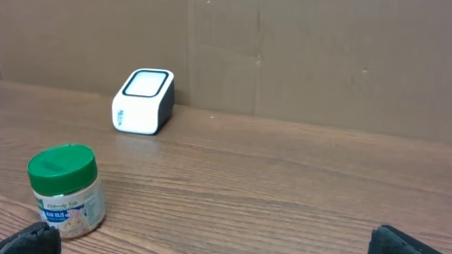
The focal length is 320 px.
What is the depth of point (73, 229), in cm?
33.1
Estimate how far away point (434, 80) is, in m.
0.519
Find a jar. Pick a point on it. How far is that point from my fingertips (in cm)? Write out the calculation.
Where the fingertips would meet: at (220, 240), depth ≈ 9.5 cm
Jar: at (62, 168), depth ≈ 31.7 cm
Forward = object depth - fingertip depth = 31.7 - 9.5 = 22.2 cm
Right of the fingertips ≈ -15.9 cm
Down from the fingertips ≈ 1.0 cm
Distance = sqrt(forward^2 + right^2 + down^2) = sqrt(22.2^2 + (-15.9)^2 + 1.0^2) = 27.3 cm
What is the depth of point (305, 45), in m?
0.570
